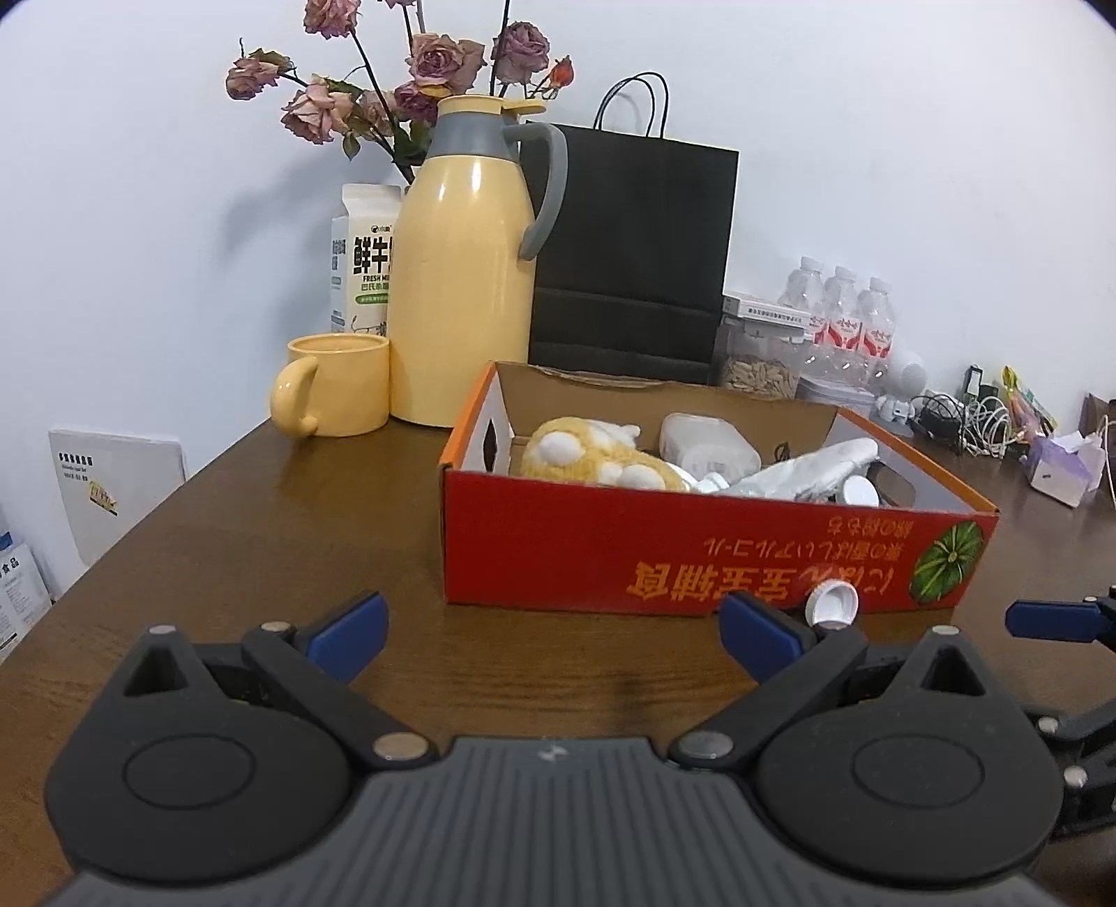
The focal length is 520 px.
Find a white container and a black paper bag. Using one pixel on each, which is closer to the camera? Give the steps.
White container: at (705, 440), depth ≈ 37.9 cm
Black paper bag: at (628, 252), depth ≈ 55.4 cm
Comparison: 37.9 < 55.4
Closer: white container
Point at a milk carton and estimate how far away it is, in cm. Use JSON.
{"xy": [363, 259], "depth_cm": 48.1}
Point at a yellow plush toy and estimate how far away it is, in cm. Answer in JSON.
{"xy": [593, 454], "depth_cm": 29.4}
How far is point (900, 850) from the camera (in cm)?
3.4
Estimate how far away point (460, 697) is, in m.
0.19
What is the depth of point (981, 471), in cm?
56.6
